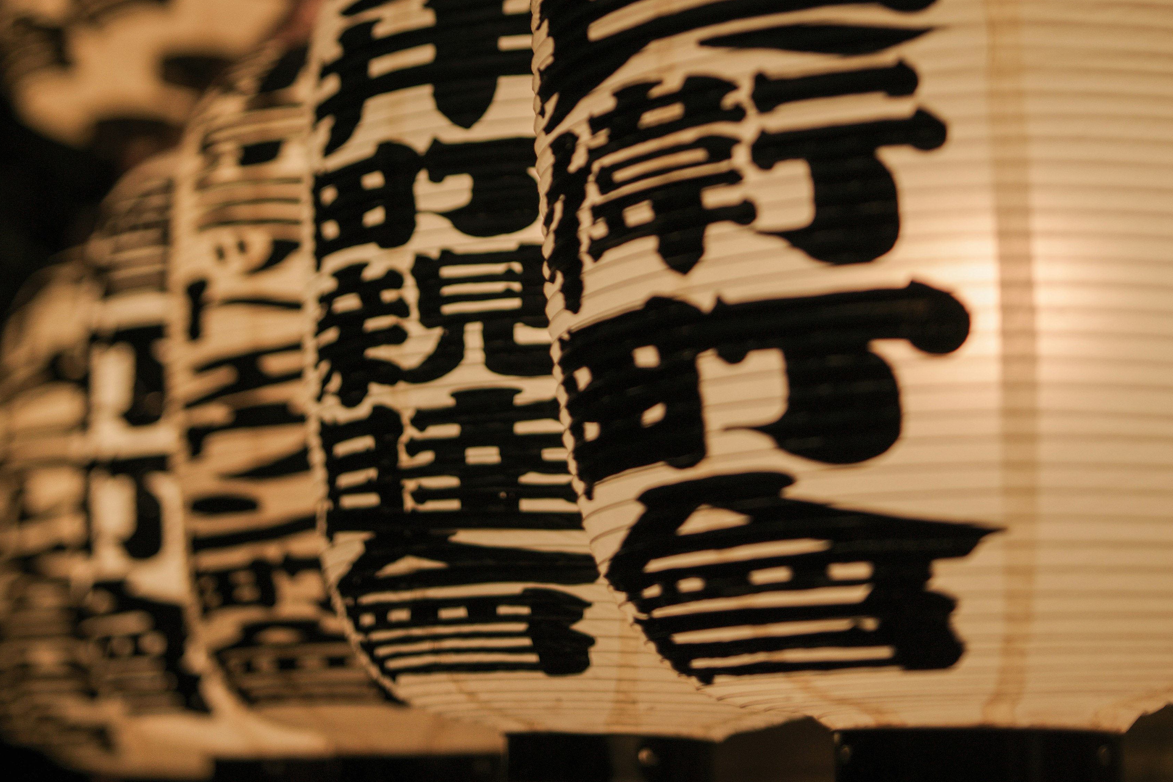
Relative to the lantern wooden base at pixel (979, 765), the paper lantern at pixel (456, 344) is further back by 0.32 m.
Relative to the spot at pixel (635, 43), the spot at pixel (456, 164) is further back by 0.32 m.
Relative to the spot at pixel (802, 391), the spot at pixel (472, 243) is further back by 0.38 m.
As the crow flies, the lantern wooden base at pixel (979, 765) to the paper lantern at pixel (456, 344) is 0.43 m.
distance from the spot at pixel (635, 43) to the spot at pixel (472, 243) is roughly 0.34 m
